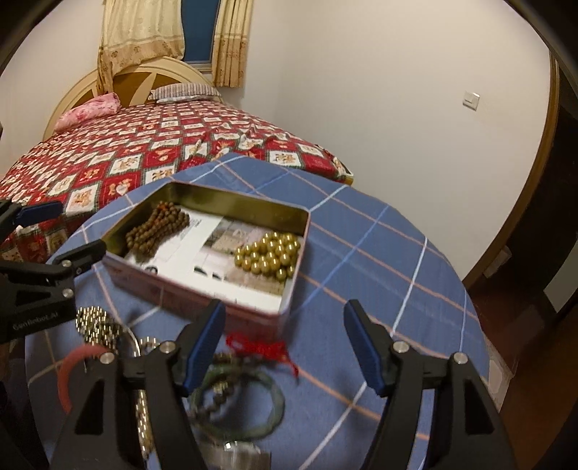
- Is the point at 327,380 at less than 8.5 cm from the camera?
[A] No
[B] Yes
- [A]
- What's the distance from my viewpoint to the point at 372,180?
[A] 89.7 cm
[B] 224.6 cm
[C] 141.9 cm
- [C]
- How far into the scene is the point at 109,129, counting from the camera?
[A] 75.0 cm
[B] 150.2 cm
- [A]
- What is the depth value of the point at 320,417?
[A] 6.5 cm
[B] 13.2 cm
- [B]
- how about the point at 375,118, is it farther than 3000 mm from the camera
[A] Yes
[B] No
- [B]
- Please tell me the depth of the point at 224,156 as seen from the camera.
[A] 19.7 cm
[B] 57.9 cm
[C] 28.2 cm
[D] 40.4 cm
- [D]
